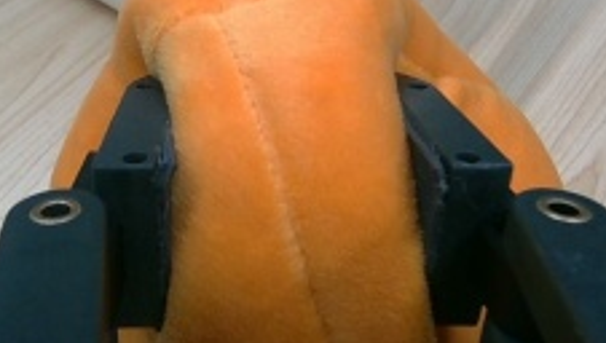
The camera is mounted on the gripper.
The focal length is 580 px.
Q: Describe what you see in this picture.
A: Two black gripper fingers are on either side of a soft, fuzzy orange object with a seam running down it. More of the orange fabric spreads out behind the fingers, and a pale wood-grain surface shows in the background.
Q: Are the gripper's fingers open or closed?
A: Partly open, around an object
Q: Please verify whether the lens is less than 13cm from the point at column 33, row 103. Yes or no?
A: no
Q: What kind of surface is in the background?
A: It is a light surface with a wood-grain pattern.
